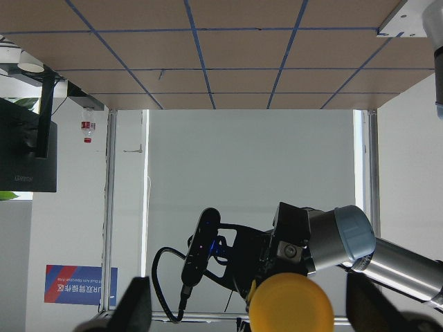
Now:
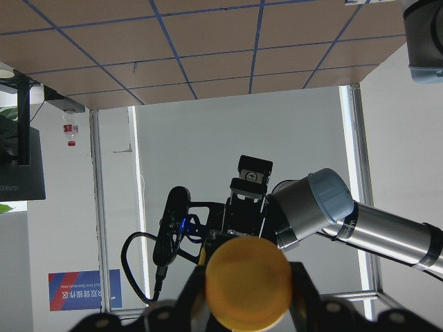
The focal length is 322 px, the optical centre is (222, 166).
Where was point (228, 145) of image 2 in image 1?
[237, 156]
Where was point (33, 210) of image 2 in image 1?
[39, 201]
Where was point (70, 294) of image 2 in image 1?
[65, 287]
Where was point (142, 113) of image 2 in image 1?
[155, 117]
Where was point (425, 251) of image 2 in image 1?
[438, 289]
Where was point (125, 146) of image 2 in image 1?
[136, 146]
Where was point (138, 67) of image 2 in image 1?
[164, 74]
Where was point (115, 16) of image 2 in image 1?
[152, 26]
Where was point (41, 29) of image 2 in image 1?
[79, 31]
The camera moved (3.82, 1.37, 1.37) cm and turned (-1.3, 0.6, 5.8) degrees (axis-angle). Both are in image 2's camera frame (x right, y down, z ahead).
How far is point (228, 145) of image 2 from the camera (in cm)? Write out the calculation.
Same point in image 1: (237, 156)
Lens distortion: small
Corrected for the turn = (237, 156) rotated by (1.3, -0.6, -5.8) degrees = (232, 147)
Parallax in x = 232 - 228 = 4 px, too small to triangulate
Estimated depth ~ 255.0 cm
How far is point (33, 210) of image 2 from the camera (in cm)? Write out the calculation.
Same point in image 1: (39, 201)
Lens distortion: small
Corrected for the turn = (39, 201) rotated by (1.3, -0.6, -5.8) degrees = (39, 212)
Parallax in x = 39 - 33 = 6 px, too small to triangulate
Estimated depth ~ 260.7 cm
